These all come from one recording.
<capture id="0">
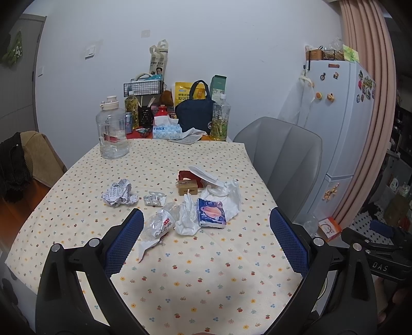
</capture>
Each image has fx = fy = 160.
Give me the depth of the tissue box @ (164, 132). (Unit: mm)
Roughly 696 millimetres from the viewpoint.
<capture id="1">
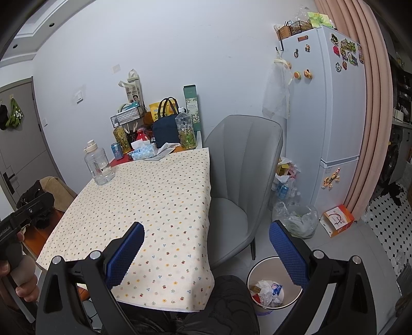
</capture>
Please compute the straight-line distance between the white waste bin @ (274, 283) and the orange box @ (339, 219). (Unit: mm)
Straight line: 788 millimetres.
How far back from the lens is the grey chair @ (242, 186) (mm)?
Roughly 780 millimetres from the viewpoint.
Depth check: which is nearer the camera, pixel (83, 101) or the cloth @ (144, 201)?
Pretty sure it's the cloth @ (144, 201).
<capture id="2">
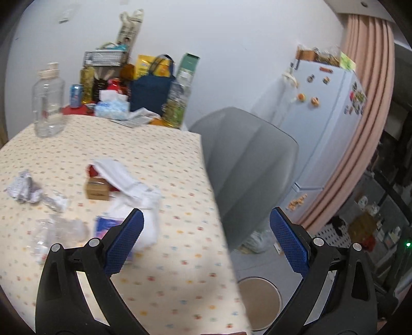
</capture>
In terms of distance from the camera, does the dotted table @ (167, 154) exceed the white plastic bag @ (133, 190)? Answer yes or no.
Yes.
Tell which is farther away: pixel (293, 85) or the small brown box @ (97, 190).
My answer is pixel (293, 85).
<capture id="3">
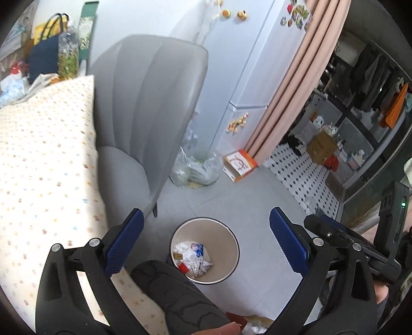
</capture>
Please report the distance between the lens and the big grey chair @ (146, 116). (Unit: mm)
Maybe 473 millimetres.
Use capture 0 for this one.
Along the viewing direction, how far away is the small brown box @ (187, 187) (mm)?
It's about 378 millimetres away.
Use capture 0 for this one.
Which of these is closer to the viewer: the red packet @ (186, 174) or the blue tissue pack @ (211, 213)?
I'd say the blue tissue pack.
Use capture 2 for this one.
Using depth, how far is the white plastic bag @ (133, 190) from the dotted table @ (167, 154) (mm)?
It's about 213 millimetres.
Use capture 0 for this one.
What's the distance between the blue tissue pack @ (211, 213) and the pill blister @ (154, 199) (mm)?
Approximately 126 millimetres.
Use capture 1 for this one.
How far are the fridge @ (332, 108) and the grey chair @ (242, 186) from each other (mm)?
roughly 685 millimetres
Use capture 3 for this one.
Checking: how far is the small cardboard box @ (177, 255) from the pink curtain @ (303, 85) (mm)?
My estimate is 1278 millimetres.
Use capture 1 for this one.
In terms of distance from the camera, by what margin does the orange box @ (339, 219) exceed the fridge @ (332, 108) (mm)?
303 millimetres, approximately.
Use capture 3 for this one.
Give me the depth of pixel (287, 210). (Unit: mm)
Roughly 1252 millimetres.
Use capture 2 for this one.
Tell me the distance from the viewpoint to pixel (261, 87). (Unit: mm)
Roughly 1030 millimetres.
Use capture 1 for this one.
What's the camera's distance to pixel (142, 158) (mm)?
Roughly 832 millimetres from the viewpoint.
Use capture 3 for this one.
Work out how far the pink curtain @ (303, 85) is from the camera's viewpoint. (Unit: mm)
It's roughly 849 millimetres from the lens.
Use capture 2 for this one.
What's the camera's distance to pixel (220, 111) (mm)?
That's 683 millimetres.
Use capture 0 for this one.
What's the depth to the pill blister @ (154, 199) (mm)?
Approximately 328 millimetres.
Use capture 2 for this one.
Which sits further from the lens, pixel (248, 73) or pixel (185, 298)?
Pixel (248, 73) is more distant.
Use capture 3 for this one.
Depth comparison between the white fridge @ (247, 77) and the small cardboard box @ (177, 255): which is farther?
I think the white fridge.
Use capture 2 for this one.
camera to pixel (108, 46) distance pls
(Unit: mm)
Its depth is about 590 millimetres.
